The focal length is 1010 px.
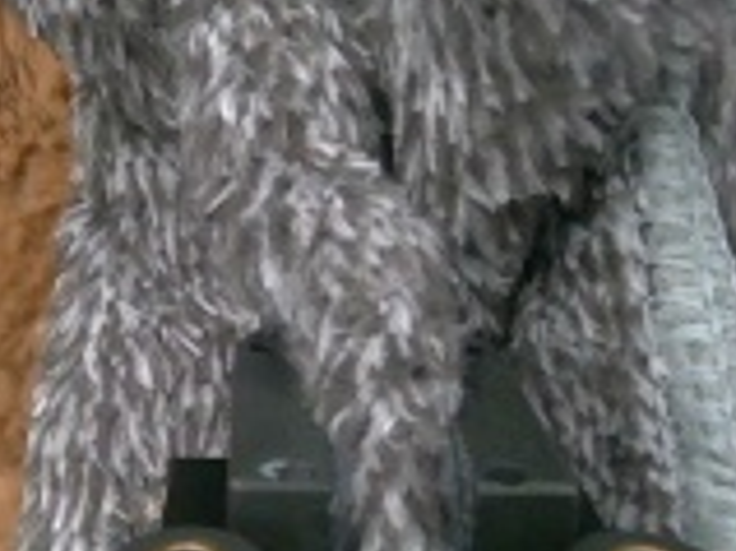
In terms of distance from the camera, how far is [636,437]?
0.096 meters

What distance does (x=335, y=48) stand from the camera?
10.0 centimetres

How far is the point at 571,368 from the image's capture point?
10.0 cm

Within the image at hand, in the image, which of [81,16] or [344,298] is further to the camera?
[81,16]

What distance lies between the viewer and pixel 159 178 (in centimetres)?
11.3

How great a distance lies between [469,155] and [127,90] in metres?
0.043

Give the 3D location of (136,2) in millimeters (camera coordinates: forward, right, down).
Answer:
(110, -26, -30)

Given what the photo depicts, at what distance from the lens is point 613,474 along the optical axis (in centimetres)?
9.7

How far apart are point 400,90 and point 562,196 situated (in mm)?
19

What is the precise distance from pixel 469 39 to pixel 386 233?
0.021m

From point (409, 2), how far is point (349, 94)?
0.035 ft

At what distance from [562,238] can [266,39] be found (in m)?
0.035

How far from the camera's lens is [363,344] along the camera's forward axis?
0.280 feet

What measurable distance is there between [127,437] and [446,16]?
0.166 feet

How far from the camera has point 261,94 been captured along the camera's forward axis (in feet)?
0.323

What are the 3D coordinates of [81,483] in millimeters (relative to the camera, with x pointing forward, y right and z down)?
(95, -28, 20)

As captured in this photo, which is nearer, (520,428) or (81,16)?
(520,428)

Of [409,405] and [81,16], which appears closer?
[409,405]

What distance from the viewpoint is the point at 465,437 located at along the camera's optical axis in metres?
0.084

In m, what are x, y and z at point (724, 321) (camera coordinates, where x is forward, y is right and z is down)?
(0.097, 0.033, 0.004)

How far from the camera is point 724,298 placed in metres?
0.098
